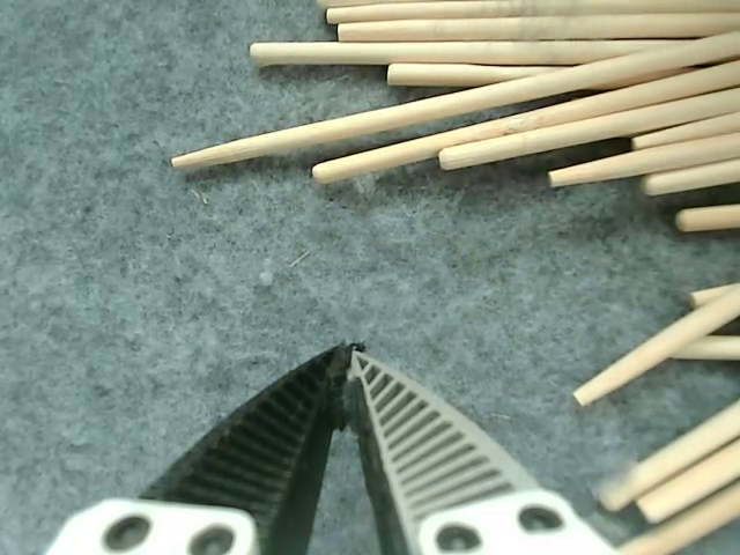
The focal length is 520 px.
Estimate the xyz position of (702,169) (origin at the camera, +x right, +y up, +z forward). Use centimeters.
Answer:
(7.6, 2.4, 12.0)

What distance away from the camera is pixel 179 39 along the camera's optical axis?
156 millimetres

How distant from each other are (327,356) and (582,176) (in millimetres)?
75

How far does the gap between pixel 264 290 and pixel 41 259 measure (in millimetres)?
70

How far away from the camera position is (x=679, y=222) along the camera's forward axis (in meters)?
0.12

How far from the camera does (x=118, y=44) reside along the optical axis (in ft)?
0.52

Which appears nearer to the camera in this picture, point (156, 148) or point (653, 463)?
point (653, 463)

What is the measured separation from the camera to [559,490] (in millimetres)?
126

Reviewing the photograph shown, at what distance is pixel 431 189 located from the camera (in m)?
0.14

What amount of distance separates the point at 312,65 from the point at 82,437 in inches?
4.87

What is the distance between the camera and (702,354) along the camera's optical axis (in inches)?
4.76

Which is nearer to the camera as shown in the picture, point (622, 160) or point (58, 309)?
point (622, 160)

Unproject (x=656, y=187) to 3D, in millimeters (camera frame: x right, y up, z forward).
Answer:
(66, 20, 121)

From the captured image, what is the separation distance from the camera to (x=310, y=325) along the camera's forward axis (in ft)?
0.46

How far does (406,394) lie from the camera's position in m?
0.11

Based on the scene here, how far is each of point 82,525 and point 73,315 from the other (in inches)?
3.71

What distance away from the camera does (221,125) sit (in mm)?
151

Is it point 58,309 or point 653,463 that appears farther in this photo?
point 58,309

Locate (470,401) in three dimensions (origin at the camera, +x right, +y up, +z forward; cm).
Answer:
(2.5, -3.2, 13.2)

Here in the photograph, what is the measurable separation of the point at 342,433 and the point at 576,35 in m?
0.12
